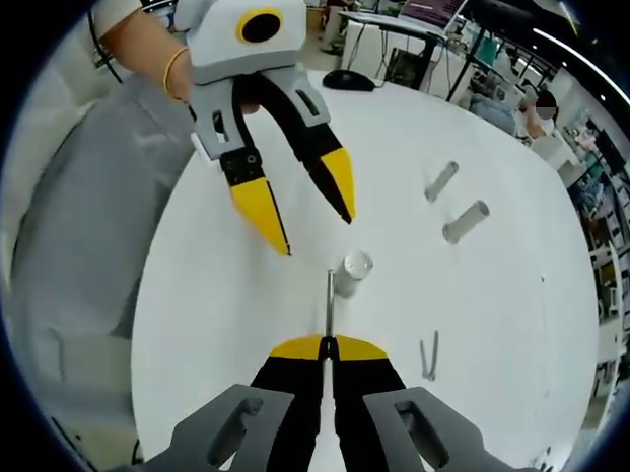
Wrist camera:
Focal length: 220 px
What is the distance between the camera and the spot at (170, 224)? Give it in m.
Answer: Maybe 0.208 metres.
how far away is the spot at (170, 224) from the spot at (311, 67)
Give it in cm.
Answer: Estimated: 277.0 centimetres.
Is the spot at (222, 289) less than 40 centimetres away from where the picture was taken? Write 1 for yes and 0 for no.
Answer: 1
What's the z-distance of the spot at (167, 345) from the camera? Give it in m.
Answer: Roughly 0.152 metres from the viewpoint.
